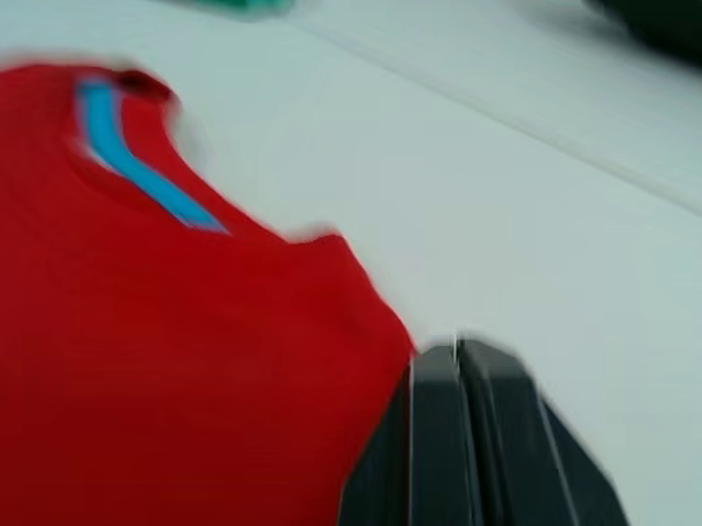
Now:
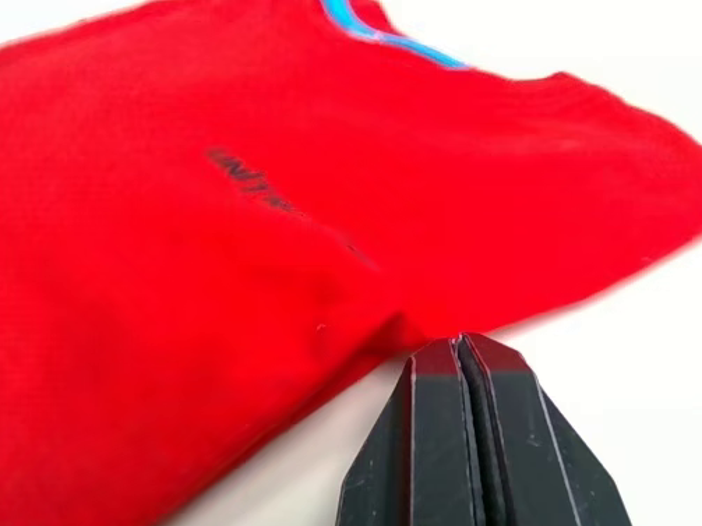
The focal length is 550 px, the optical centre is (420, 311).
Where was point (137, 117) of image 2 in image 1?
out of view
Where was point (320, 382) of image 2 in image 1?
out of view
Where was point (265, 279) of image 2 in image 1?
out of view
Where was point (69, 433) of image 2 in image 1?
out of view
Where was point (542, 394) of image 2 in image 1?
on the gripper
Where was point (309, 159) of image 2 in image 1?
out of view
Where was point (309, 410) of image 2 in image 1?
out of view
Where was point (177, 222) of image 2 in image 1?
out of view
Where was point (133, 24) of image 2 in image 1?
out of view
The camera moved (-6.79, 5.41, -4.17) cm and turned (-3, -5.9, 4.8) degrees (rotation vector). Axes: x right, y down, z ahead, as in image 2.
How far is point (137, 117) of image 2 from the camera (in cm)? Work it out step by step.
Match in image 1: out of view, so can't triangulate
Depth by eye ≈ 14.2 cm
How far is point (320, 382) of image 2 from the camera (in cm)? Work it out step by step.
Match in image 1: out of view, so can't triangulate
Depth by eye ≈ 8.9 cm
